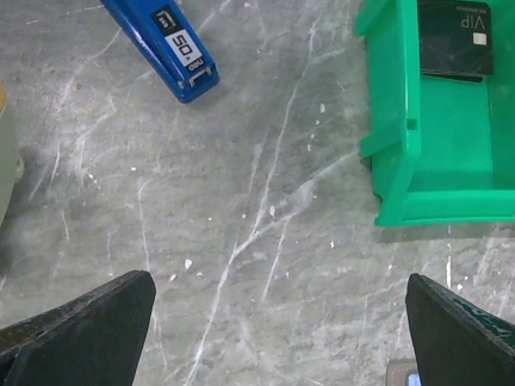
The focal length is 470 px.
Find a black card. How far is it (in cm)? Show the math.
Pixel: (455, 27)
Opposite edges: (454, 0), (457, 77)
Span in pixels = sqrt((457 - 454)**2 + (77 - 0)**2) = 77 px
Actual span ~ 5.8 cm
Depth = focal length * actual span / span in pixels = 470 * 5.8 / 77 = 35.4 cm
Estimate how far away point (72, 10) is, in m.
0.30
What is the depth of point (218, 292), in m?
0.32
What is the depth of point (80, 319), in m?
0.10
